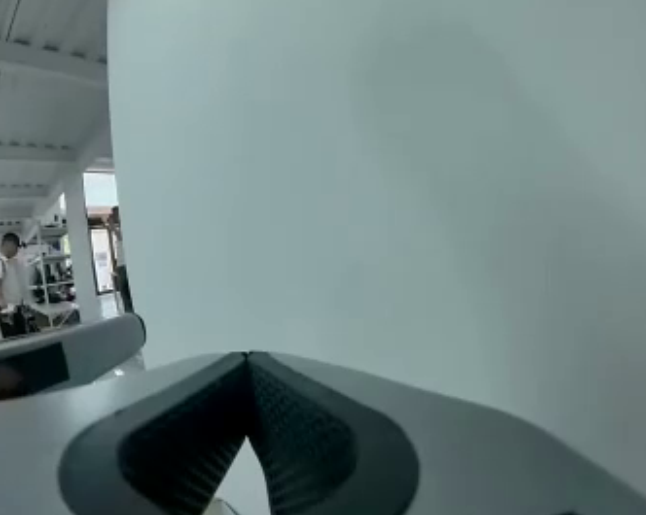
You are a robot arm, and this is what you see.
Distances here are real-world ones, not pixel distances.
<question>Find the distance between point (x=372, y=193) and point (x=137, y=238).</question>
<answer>732 mm.</answer>
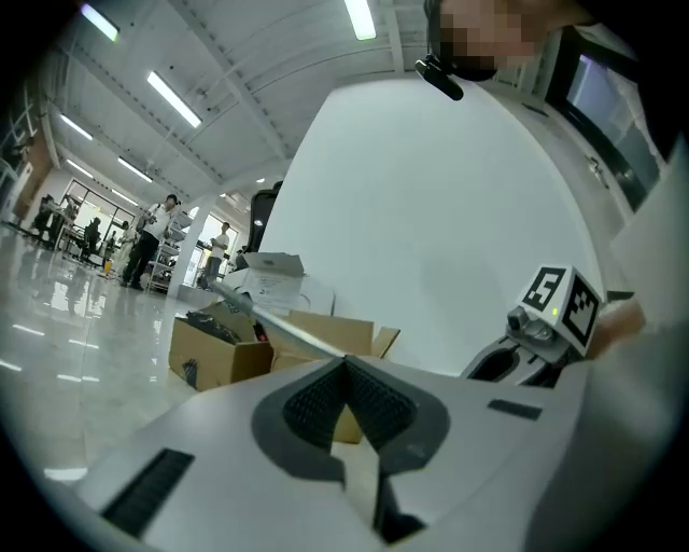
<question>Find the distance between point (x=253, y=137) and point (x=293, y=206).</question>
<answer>3072 mm.</answer>
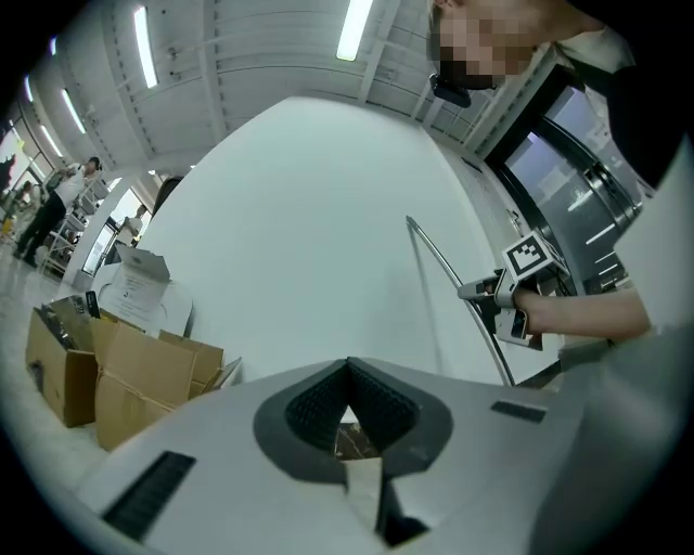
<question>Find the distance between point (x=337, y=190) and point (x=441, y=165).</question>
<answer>1066 mm.</answer>
